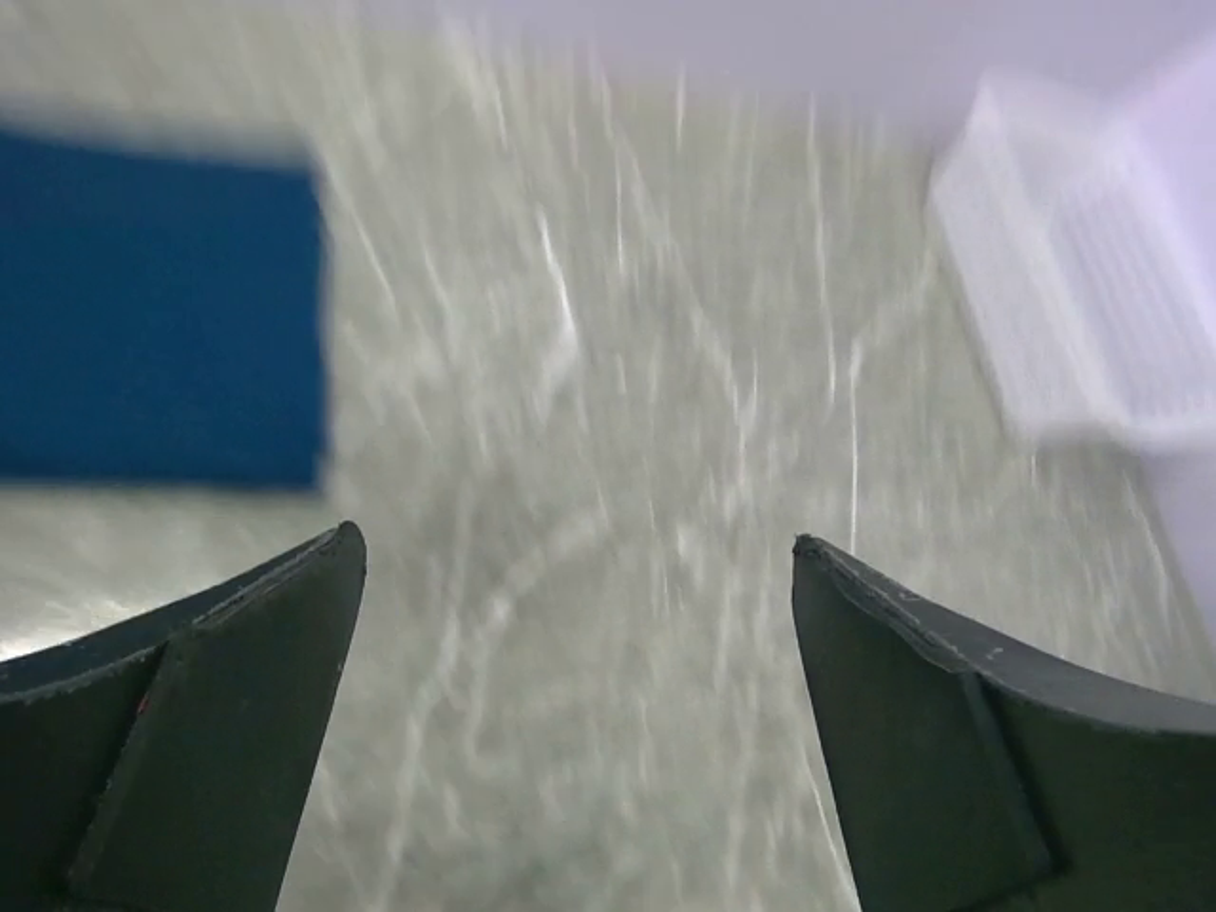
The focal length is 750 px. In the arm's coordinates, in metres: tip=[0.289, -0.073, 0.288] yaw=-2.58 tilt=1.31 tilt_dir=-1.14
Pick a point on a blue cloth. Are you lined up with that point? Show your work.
Blue cloth: pixel (162, 276)
Going straight down, the gripper lands at: (361, 683)
Error right in the image ≈ -0.137 m
Error up in the image ≈ 0.212 m
Image right, in the arm's axes = (cos(yaw), sin(yaw)) = (cos(-2.58), sin(-2.58)) = (-0.846, -0.533)
Image up, in the arm's axes = (-sin(yaw), cos(yaw)) = (0.533, -0.846)
Move = error right * image right + error up * image up = -0.137 * (-0.846, -0.533) + 0.212 * (0.533, -0.846) = (0.229, -0.106) m
Goal = tip + move = (0.289, -0.073) + (0.229, -0.106) = (0.518, -0.179) m
Distance to move = sqrt(0.229^2 + (-0.106)^2) = 0.252 m
Lined up (within 0.02 m)? 0.252 >= 0.02, so no
